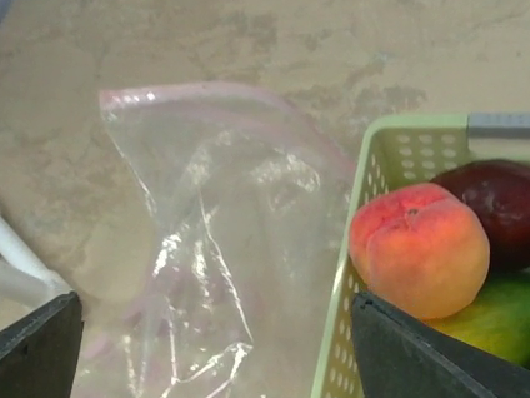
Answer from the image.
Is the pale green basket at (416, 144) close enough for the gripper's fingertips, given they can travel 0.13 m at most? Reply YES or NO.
NO.
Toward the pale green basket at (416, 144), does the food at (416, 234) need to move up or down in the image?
Up.
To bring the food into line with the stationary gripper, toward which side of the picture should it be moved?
Left.
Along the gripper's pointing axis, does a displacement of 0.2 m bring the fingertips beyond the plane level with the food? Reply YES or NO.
YES.
